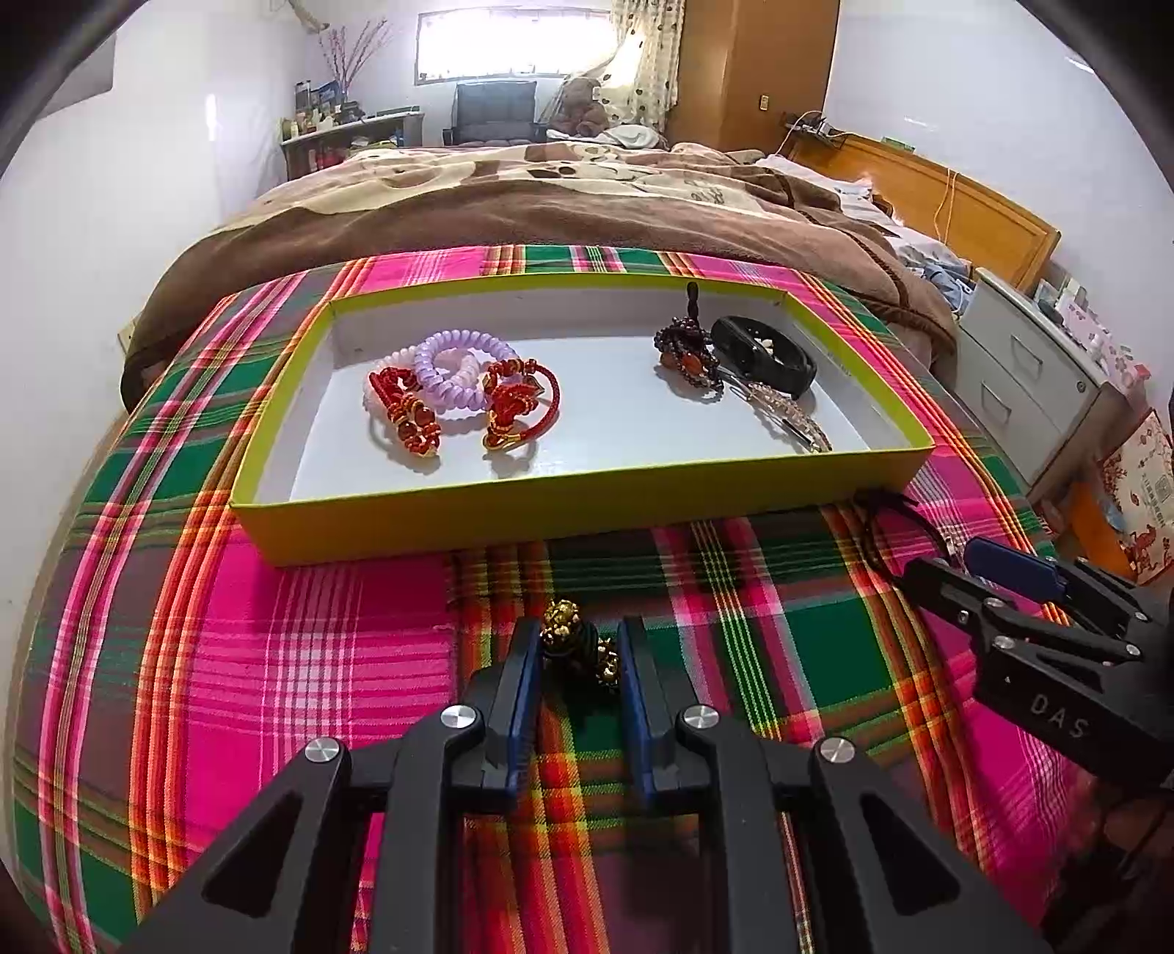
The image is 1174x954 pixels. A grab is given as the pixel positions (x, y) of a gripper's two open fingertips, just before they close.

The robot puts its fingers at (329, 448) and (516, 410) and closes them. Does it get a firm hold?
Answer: No

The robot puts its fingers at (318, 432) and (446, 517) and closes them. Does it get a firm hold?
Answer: No

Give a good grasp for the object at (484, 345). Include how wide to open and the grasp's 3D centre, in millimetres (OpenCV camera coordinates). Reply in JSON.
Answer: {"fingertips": [[373, 448], [544, 363]], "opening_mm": 90, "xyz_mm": [-50, -49, 186]}

